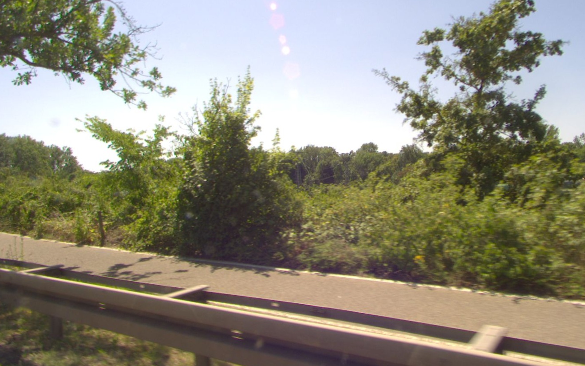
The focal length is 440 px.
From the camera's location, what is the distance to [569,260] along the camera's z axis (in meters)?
5.15

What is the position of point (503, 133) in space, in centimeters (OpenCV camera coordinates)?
(571, -128, 1139)

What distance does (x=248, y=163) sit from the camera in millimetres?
8188

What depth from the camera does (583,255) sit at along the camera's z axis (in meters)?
4.97

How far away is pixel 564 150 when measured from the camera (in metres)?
11.7

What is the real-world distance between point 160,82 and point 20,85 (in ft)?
10.5

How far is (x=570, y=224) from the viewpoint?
5.35m

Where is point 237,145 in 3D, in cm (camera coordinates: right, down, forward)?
(-105, -70, 855)

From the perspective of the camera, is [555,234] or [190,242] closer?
[555,234]

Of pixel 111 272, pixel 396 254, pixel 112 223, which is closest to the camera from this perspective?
pixel 396 254

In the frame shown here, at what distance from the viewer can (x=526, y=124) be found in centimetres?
1067

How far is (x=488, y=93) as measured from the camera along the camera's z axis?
39.6 feet

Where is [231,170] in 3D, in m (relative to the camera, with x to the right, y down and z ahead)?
(-1.13, -0.22, 8.24)

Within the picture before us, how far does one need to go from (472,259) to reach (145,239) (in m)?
6.69

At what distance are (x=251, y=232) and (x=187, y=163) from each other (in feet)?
5.96

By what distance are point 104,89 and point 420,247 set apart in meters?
7.28

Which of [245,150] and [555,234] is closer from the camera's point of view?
[555,234]

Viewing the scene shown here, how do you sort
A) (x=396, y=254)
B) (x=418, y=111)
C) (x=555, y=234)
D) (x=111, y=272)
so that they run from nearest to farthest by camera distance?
(x=555, y=234), (x=396, y=254), (x=111, y=272), (x=418, y=111)

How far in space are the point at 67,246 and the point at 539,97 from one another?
1205 centimetres

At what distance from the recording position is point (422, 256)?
6122 mm

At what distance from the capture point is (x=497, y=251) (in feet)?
16.3

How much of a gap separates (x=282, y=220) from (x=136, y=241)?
331 cm
